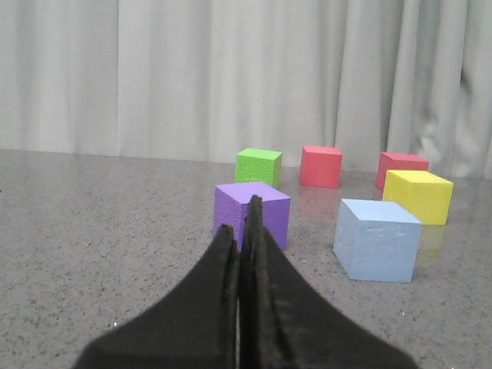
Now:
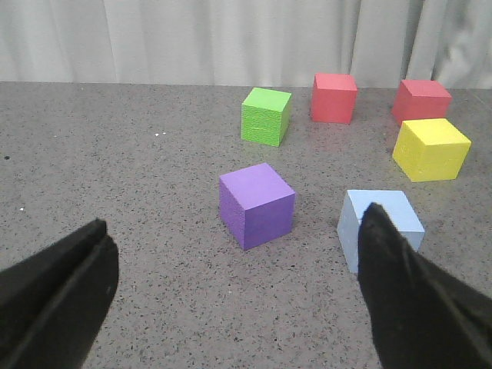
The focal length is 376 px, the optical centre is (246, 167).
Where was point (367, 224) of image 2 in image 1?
on the gripper
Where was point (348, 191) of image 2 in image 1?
[343, 200]
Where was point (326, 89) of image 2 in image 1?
[314, 153]
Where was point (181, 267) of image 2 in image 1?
[169, 268]
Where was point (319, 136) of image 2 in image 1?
[309, 194]
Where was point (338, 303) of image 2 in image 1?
[341, 300]
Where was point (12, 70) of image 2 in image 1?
[18, 139]
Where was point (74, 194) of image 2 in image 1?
[62, 216]
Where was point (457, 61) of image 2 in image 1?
[429, 150]
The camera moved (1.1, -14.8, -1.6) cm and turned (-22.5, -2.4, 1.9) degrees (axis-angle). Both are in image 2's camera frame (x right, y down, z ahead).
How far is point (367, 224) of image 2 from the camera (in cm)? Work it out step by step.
Same point in image 1: it moves with the camera, so can't triangulate
Estimated depth ~ 10.4 cm
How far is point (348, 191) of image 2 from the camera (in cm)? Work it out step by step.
Same point in image 1: (343, 200)
Lens distortion: small
Corrected for the turn = (343, 200) rotated by (22.5, 2.4, -1.9) degrees = (364, 44)
Parallax in y = 44 - 191 = -147 px
Pixels from centre = 44 - 167 = -123 px
Depth = (focal length * move down - pixels from centre * move ahead) / parallax = (376 * (-14.8) - (-123) * (-1.6)) / (-147) = (-5564.8 - 196.8) / (-147) = -5761.6 / (-147) = 39.2 cm
